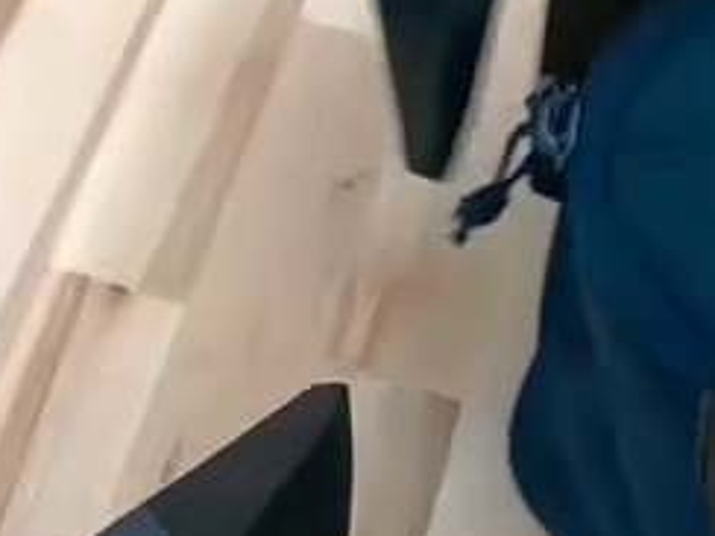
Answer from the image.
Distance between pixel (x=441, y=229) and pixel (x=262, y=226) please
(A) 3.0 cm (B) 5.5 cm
B
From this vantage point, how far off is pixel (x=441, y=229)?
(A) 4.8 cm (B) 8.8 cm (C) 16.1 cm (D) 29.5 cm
D
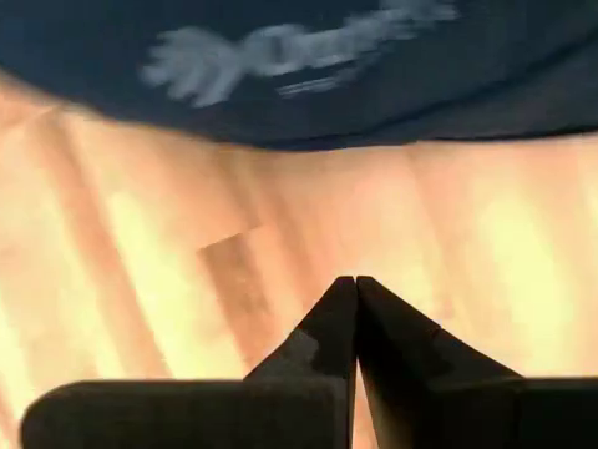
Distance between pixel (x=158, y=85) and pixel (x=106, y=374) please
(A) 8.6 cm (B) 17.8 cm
B
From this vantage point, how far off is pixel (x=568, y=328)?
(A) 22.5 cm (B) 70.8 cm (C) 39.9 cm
A
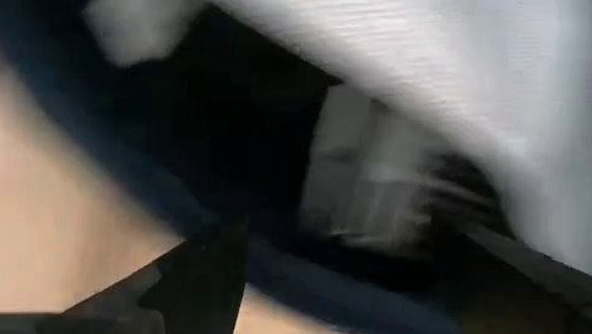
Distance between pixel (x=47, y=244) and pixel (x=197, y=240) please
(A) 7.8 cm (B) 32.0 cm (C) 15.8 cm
C
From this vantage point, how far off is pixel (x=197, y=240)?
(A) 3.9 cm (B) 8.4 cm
B
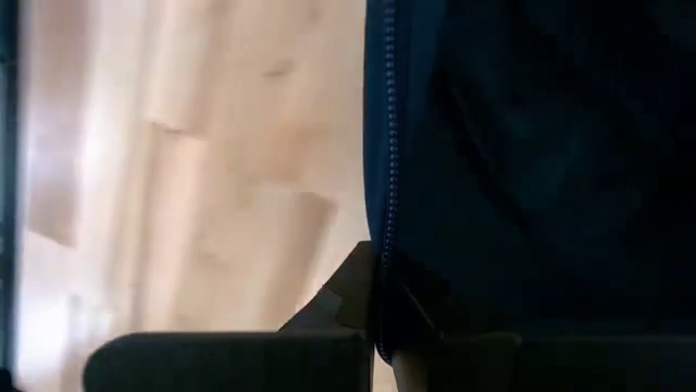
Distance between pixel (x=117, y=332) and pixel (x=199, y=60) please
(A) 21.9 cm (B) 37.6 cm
A
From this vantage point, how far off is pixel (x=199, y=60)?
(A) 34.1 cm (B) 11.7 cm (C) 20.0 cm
C
